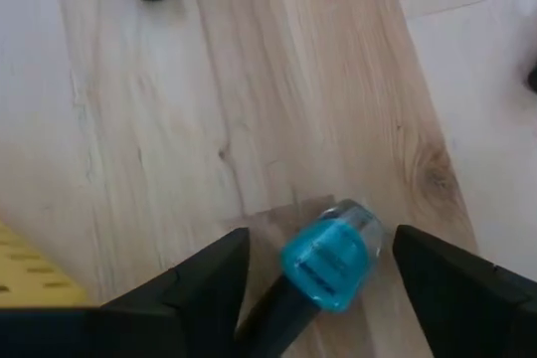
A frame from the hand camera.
Measured at the fingertips, my distance to the blue nail polish at (325, 263) is 0.02 m.
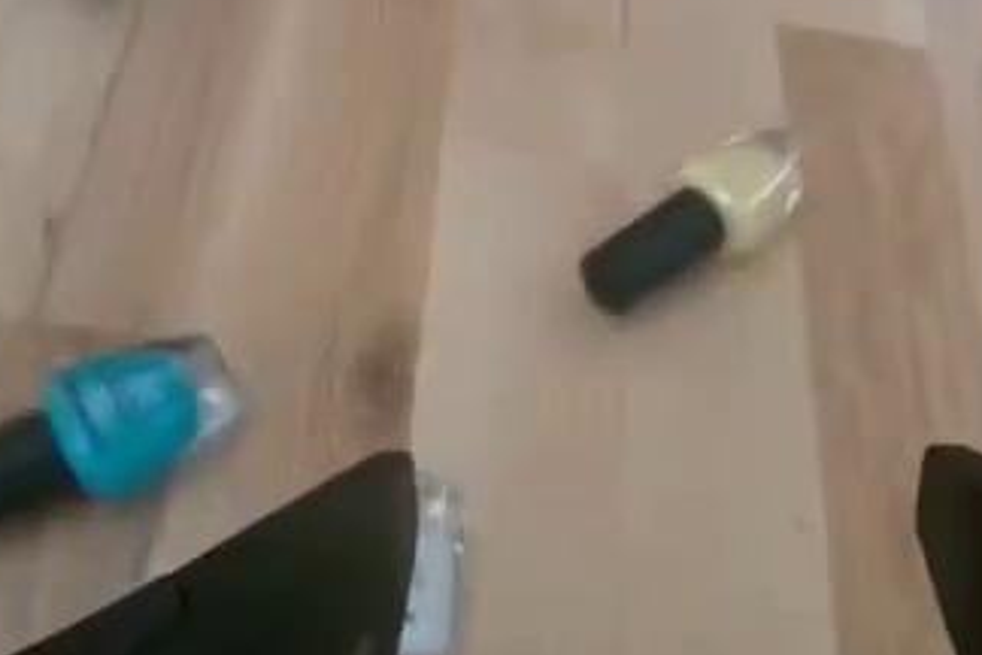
Measured at the fingertips, my distance to the teal bottle at (71, 441) is 0.12 m.
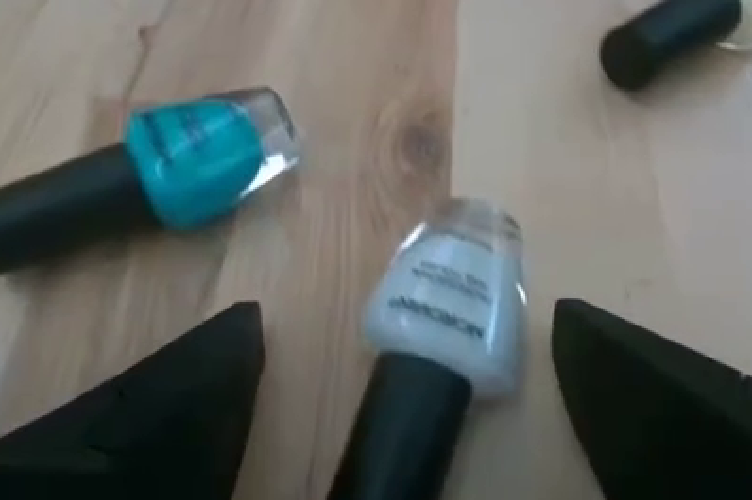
Measured at the fingertips, my distance to the teal bottle at (193, 165) is 0.05 m.
